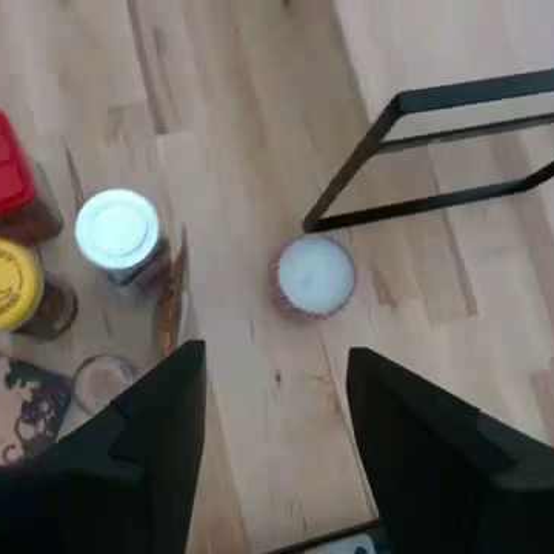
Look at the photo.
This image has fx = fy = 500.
If a cloth were dragged sideways across the view toward the left, which would be the final one it met, the yellow-lidded jar at pixel (0, 294) or the white-capped seasoning jar at pixel (123, 243)?
the yellow-lidded jar
Suppose the white-capped seasoning jar at pixel (123, 243) gets nudged to the right in the picture; would it end up more centred?
yes
